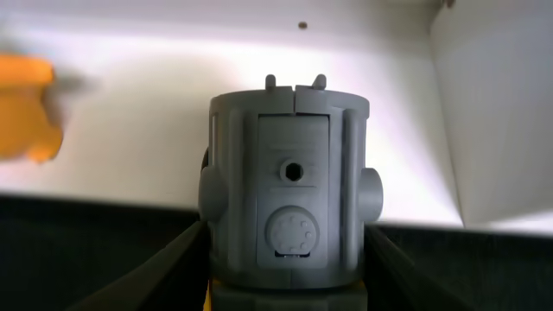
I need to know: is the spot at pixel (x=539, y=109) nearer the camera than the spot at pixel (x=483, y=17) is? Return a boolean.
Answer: true
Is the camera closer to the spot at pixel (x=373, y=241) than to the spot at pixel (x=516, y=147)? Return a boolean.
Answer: true
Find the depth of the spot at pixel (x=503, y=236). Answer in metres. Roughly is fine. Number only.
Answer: 0.18
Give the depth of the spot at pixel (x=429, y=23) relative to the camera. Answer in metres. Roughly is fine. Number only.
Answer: 0.24
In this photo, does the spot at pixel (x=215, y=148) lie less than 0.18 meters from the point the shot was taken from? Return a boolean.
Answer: true
